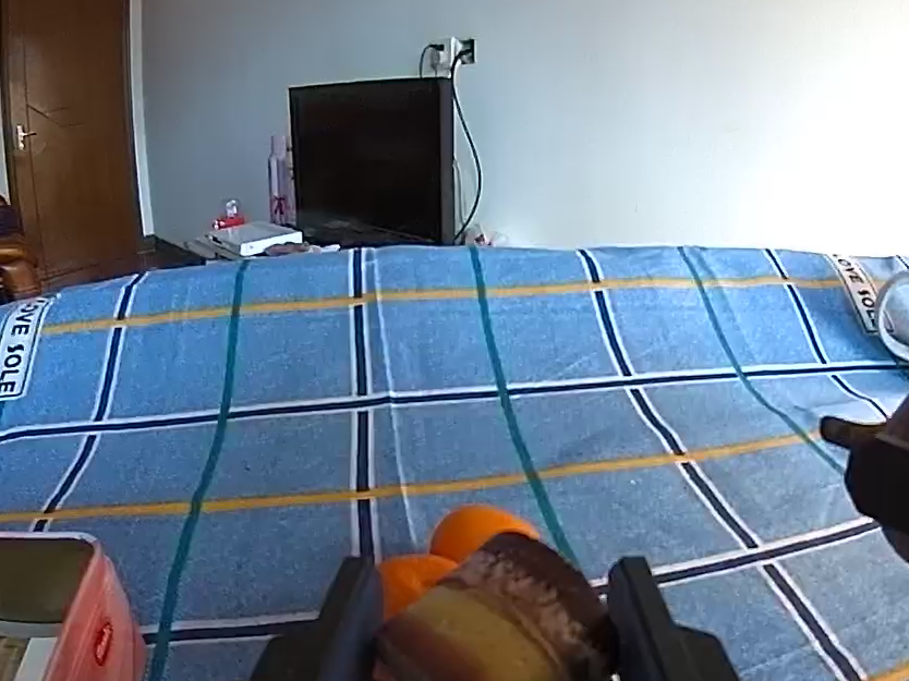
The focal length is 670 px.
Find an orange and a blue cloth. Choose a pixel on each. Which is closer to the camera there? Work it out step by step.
Orange: at (467, 524), depth ~ 23.1 cm
Blue cloth: at (261, 421), depth ~ 34.2 cm
Compare the depths: 23.1 < 34.2
Answer: orange
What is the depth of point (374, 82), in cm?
164.2
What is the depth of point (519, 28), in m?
1.467
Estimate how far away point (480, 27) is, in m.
1.552
